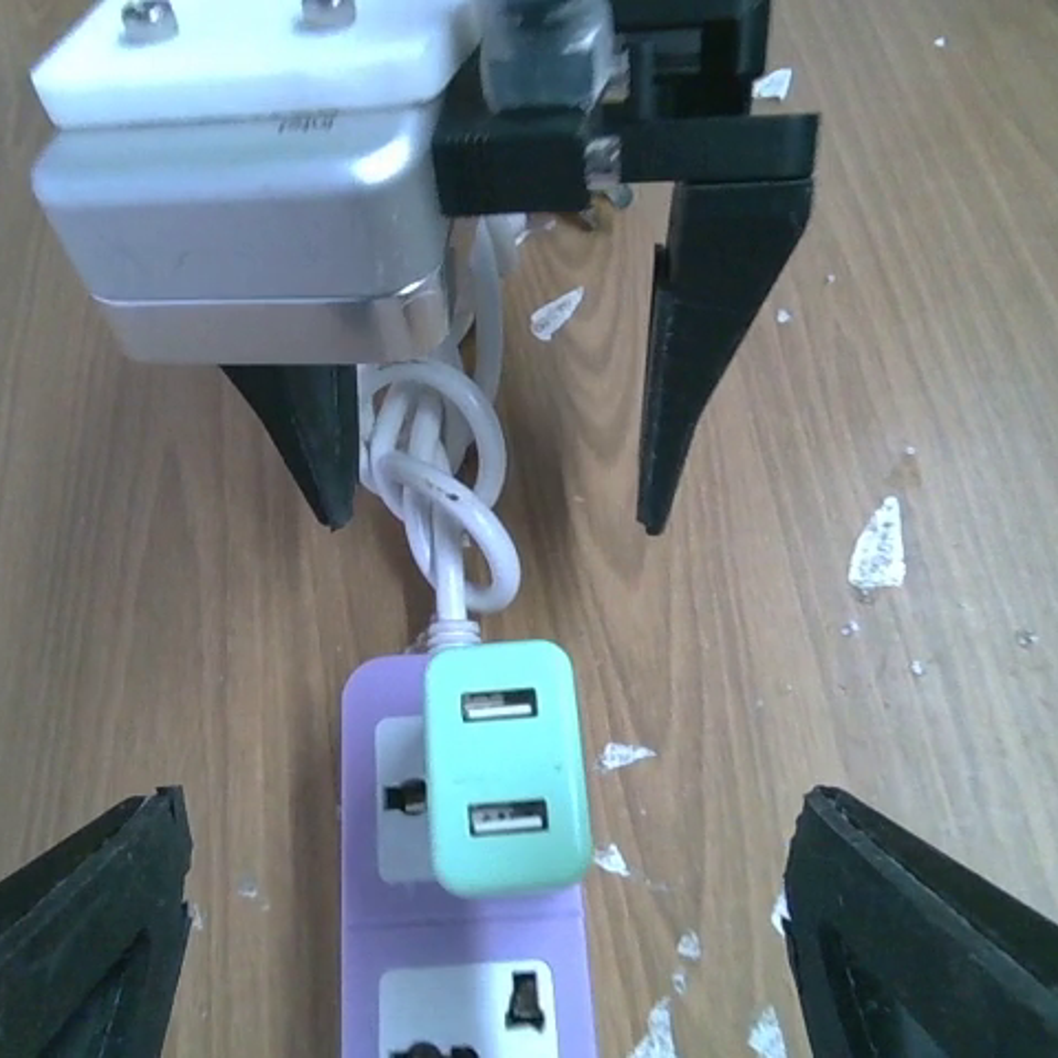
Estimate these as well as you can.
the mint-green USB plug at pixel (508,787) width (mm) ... 25
